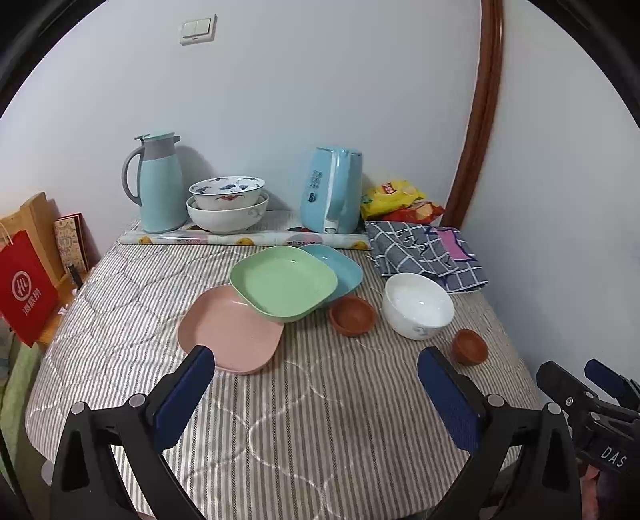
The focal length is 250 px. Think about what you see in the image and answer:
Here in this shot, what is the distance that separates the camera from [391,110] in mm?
520

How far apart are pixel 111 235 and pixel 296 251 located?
0.691 metres

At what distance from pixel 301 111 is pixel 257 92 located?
0.406ft

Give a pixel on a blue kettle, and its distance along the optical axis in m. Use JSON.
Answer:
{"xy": [331, 196], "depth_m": 0.454}

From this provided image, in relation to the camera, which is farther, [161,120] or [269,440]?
[161,120]

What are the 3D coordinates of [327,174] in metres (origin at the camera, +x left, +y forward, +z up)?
(-0.022, 0.485, 0.218)

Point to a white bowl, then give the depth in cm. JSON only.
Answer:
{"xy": [417, 305], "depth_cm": 39.5}

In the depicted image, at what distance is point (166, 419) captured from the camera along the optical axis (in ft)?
0.201

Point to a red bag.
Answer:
(26, 288)

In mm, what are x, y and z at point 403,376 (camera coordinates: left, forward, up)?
(-122, 311, -138)

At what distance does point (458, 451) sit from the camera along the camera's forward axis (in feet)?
0.730

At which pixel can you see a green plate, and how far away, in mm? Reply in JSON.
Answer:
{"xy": [283, 282], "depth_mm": 385}

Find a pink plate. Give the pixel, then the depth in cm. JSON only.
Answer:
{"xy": [230, 330], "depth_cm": 33.5}

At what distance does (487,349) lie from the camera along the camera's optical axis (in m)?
0.326

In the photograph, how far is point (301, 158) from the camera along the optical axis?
0.586 metres

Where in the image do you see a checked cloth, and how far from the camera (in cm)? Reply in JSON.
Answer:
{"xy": [423, 250], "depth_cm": 50.2}

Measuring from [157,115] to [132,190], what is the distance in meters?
0.228

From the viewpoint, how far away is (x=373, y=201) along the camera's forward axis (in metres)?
0.589

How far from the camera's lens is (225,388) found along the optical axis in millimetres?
268

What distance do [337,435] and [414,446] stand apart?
0.331 ft

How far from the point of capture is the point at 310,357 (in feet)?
1.064

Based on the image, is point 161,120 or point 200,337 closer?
point 200,337

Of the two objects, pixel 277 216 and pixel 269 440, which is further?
pixel 277 216
